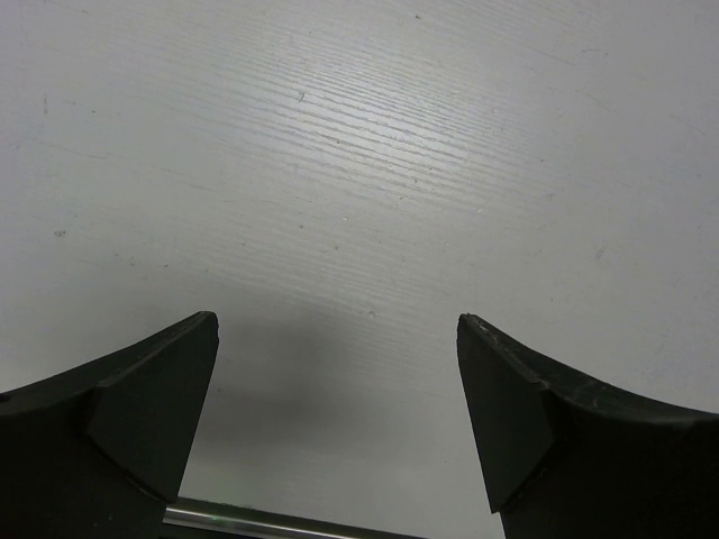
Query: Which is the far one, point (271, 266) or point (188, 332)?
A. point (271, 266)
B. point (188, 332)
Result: A
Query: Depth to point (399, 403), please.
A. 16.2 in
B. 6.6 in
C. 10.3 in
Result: C
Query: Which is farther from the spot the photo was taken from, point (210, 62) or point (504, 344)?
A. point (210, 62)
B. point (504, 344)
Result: A
